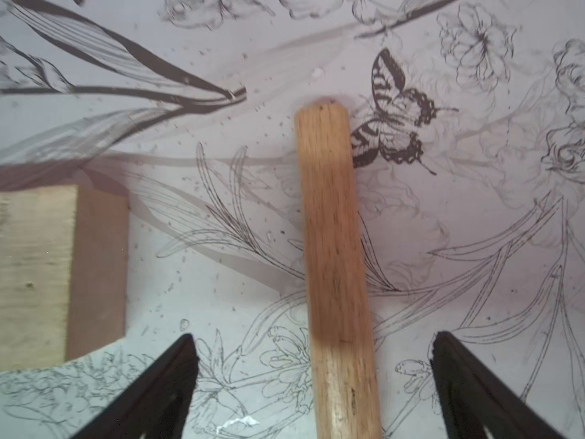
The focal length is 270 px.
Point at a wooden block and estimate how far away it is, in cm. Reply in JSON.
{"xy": [32, 251], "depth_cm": 13.2}
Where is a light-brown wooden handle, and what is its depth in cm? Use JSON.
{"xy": [338, 304], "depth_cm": 14.3}
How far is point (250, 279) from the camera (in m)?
0.167
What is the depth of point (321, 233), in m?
0.151
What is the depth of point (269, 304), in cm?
16.5
